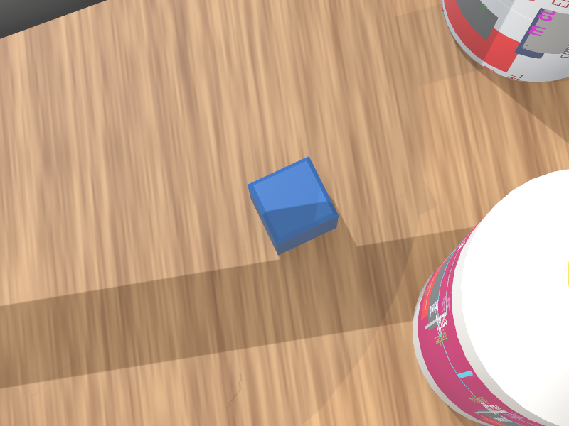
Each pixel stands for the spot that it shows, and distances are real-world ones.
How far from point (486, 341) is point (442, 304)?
3.6 centimetres

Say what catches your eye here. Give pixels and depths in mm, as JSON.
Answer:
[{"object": "cube", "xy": [293, 205], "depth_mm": 297}]

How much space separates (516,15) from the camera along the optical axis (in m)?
0.28

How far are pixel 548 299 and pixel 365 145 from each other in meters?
0.14

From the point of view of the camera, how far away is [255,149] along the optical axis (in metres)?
0.33

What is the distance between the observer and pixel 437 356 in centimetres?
26.6

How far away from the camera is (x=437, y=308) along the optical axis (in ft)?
0.83

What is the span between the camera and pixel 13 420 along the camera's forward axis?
1.001ft

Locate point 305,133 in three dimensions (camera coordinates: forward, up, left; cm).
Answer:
(32.6, 2.9, -0.8)

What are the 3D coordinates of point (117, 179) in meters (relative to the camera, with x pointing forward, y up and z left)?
(0.323, 0.012, 0.060)

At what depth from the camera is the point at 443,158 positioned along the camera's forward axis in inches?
12.72

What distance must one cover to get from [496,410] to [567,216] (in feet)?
0.21

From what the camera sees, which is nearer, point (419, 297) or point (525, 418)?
point (525, 418)

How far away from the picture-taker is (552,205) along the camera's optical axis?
0.681 ft

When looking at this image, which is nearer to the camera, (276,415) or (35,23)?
(35,23)

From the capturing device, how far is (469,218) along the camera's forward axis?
31.8 centimetres

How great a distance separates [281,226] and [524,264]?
109mm

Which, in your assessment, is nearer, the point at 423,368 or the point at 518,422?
the point at 518,422
